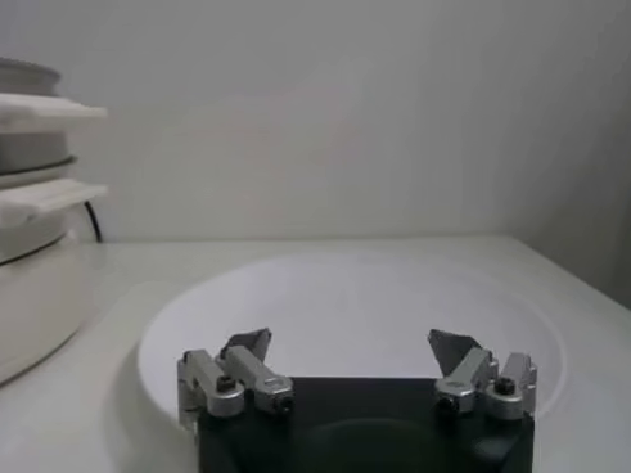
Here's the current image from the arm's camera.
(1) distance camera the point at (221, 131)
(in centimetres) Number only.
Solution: 59.8
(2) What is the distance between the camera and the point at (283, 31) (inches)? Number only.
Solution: 22.0
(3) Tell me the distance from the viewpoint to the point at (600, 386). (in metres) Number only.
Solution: 0.285
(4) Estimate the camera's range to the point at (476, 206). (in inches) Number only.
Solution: 24.9
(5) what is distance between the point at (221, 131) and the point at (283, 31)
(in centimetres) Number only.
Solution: 15.8
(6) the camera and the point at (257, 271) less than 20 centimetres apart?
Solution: nope
